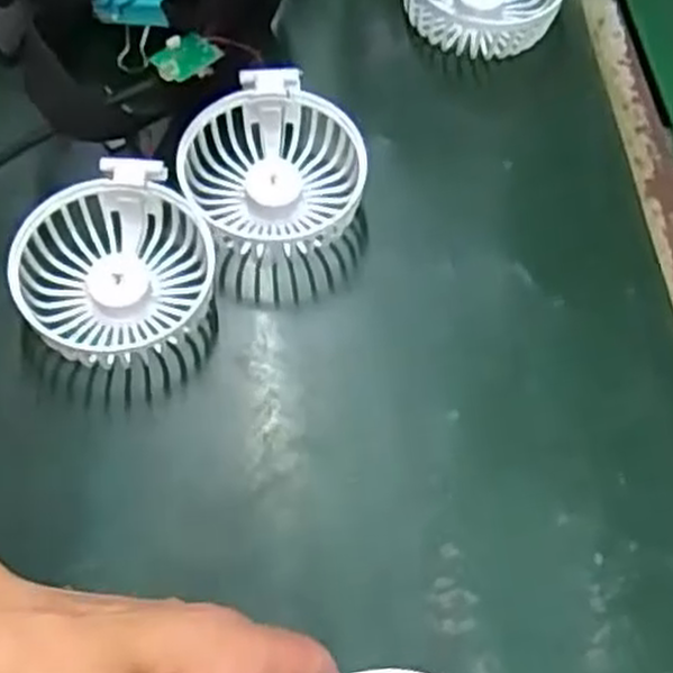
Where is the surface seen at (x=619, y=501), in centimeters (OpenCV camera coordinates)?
(12.2, 7.1, 37.3)

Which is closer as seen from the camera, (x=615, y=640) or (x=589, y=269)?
(x=615, y=640)

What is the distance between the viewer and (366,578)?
35.7cm

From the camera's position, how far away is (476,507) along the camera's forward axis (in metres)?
0.373

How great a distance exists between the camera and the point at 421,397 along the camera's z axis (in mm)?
393

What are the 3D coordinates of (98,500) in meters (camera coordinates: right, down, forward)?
(-0.103, 0.071, 0.372)

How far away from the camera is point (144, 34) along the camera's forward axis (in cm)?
45.0

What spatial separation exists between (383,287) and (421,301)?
0.84 inches

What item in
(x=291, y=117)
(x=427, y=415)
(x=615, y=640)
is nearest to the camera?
(x=615, y=640)

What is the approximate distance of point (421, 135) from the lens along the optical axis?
474 mm

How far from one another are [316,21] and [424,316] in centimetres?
20.6

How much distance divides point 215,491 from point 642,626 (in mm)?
186

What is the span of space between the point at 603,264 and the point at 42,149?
290mm

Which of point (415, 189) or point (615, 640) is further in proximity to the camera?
point (415, 189)

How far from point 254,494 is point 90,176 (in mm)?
167

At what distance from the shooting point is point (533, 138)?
1.580ft

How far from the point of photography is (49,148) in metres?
0.408

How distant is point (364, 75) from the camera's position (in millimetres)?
486

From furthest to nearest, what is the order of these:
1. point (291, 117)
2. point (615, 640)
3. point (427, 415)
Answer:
point (291, 117)
point (427, 415)
point (615, 640)

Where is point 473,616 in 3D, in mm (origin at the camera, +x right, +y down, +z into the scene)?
(56, 114, 352)

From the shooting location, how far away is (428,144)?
0.472m

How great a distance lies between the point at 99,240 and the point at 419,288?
0.519 ft
